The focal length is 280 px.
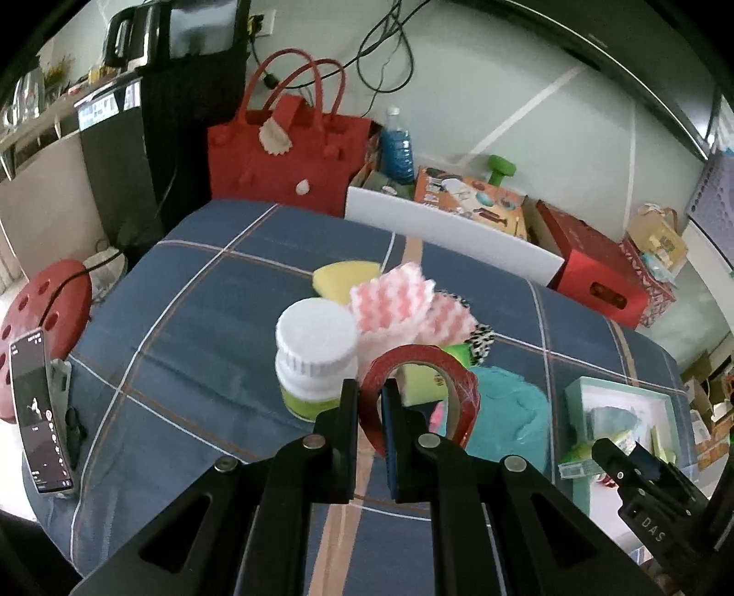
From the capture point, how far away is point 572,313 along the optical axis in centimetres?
37.9

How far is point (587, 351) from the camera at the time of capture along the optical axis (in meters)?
0.327

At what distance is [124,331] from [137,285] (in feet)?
0.245

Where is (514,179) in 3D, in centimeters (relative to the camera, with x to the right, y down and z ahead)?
(39.1, -35.7, 60.1)

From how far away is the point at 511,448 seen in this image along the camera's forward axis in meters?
0.146

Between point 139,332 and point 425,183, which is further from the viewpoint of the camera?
point 425,183

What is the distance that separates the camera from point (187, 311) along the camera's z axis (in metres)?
0.258

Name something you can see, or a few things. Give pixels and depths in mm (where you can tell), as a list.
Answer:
- red stool [69,309]
- red tape roll [422,394]: 225 mm
- white jar [317,353]: 156 mm
- phone [41,413]

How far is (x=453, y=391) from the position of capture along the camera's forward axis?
0.380 feet

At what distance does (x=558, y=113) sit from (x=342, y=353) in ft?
2.491

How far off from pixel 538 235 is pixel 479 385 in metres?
0.521

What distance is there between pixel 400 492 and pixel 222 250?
0.354 meters

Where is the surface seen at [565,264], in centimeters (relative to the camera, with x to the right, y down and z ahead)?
(40.8, -10.4, 46.3)

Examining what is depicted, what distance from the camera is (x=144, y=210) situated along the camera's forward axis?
418mm

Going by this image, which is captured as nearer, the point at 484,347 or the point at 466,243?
the point at 484,347

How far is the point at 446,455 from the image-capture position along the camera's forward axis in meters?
0.070

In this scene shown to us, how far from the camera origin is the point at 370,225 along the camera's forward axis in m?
0.462

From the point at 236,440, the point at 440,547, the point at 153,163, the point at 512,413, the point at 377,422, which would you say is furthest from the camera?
the point at 153,163
